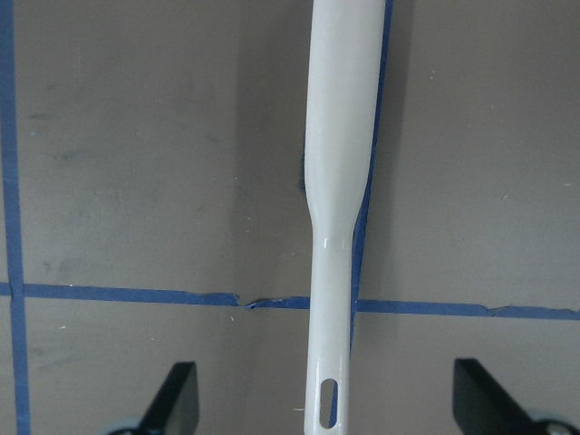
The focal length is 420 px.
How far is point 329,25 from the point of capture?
0.222 m

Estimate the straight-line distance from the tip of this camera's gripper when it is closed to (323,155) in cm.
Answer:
12.1

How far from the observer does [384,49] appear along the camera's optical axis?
10.95 inches

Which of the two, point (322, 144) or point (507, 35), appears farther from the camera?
point (507, 35)

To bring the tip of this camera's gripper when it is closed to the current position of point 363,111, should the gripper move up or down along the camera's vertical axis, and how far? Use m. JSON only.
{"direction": "up", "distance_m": 0.118}

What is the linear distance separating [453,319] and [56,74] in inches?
12.96

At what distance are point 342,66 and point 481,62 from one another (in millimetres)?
119

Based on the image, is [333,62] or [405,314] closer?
[333,62]

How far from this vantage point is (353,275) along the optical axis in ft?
1.018

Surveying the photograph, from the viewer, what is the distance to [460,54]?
28.3 cm

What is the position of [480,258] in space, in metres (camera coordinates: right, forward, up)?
(0.140, 0.316, -0.033)

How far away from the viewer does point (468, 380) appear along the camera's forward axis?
133mm

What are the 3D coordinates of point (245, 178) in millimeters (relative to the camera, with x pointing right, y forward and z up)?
(-35, 289, 25)

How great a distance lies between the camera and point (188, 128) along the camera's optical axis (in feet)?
0.916

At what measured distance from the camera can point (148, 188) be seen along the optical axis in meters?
0.286

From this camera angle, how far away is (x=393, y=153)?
11.57 inches

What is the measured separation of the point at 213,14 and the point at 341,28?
0.092 m

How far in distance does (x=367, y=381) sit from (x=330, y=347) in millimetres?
110

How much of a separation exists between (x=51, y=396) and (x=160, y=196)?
17.6cm

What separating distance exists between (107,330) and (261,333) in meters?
0.112

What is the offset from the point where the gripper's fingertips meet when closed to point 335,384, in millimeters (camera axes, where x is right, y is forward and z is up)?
(13, 87, -40)

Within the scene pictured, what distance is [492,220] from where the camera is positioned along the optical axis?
310 mm

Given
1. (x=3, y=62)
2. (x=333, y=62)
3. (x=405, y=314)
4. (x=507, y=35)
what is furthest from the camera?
(x=405, y=314)

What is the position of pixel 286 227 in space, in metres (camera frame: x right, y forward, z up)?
(-0.006, 0.299, -0.009)

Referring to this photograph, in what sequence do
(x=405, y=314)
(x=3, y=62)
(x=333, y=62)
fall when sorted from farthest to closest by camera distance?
(x=405, y=314) → (x=3, y=62) → (x=333, y=62)

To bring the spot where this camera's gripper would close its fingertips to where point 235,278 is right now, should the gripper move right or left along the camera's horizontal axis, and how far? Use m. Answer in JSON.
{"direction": "left", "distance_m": 0.054}

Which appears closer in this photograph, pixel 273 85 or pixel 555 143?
pixel 273 85
